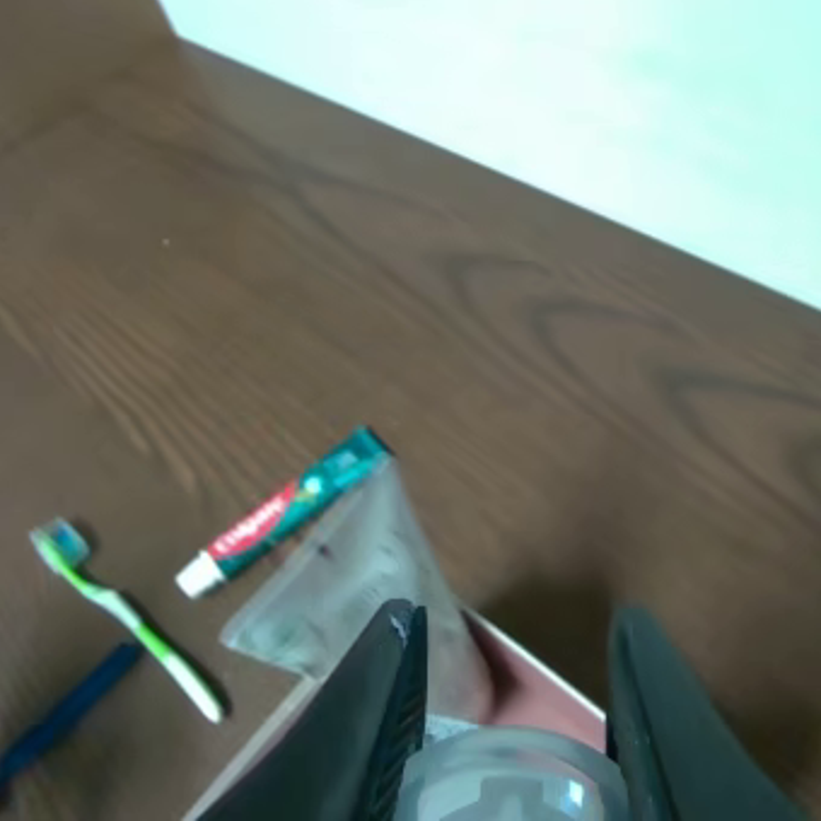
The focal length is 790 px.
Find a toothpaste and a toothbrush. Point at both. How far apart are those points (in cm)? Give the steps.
Toothpaste: at (218, 563), depth ~ 46.7 cm
Toothbrush: at (63, 546), depth ~ 50.4 cm
Gap in the image plane ~ 11.4 cm
Depth gap = 50.4 - 46.7 = 3.7 cm
Distance = sqrt(gap in the image plane**2 + depth gap**2) = sqrt(11.4**2 + 3.7**2) = 12.0 cm
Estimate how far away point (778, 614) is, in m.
0.419
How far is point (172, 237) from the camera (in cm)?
67.8
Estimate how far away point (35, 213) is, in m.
0.731
